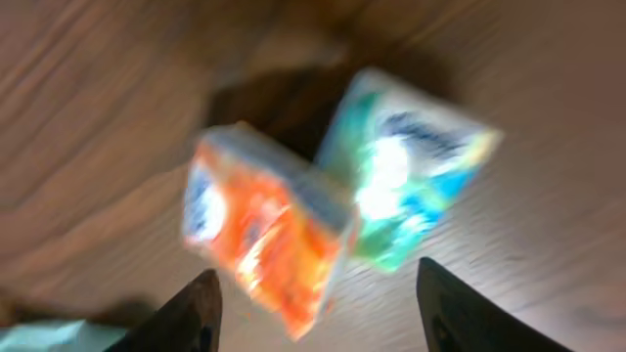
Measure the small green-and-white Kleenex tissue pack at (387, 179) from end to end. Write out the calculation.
True size ≈ 5.7 cm
Endpoints: (360, 230), (433, 98)
Size in pixels = sqrt((433 - 360)^2 + (230 - 98)^2) = 151 px
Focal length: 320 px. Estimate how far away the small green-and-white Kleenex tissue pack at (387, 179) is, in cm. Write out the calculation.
Depth = focal length * true size / size in pixels = 320 * 5.7 / 151 = 12.1 cm
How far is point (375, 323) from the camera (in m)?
0.19
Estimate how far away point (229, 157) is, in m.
0.12
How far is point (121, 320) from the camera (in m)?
0.20
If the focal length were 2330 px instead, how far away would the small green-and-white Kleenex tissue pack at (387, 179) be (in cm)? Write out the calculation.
Depth = focal length * true size / size in pixels = 2330 * 5.7 / 151 = 88.0 cm
